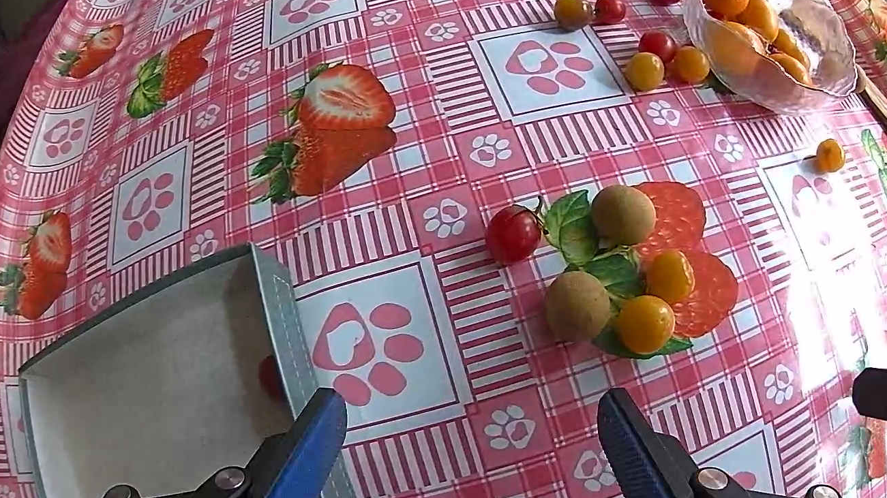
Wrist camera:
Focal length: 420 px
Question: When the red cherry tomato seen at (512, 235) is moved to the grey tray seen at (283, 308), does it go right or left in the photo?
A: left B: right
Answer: A

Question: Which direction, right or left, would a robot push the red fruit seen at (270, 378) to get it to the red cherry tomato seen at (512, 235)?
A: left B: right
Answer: B

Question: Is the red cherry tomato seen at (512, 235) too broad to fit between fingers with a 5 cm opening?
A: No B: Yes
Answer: A

